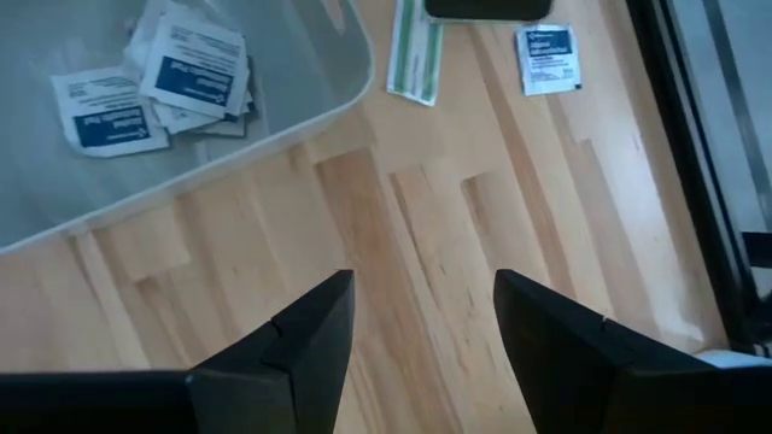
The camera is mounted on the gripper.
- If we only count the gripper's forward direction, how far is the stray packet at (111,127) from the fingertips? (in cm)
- About 12.6 cm.
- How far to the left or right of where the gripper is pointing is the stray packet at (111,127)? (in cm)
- 17.0 cm to the left to line up with the stray packet at (111,127).
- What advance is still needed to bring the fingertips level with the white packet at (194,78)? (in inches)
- Around 5.5 in to go.
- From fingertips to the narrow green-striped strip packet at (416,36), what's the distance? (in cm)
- The narrow green-striped strip packet at (416,36) is 21.3 cm away.
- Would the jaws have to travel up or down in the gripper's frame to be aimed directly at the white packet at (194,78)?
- In the gripper's frame, pointing straight at the white packet at (194,78) requires the gripper to move up.
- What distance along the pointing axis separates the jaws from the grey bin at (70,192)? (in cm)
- Roughly 11.2 cm.
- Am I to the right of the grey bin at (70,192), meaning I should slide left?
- yes
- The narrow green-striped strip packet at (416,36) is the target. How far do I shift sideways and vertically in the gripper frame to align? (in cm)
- The in-plane displacement from the gripper axis to the narrow green-striped strip packet at (416,36) amounts to 0.5 cm to the right and 7.8 cm up.
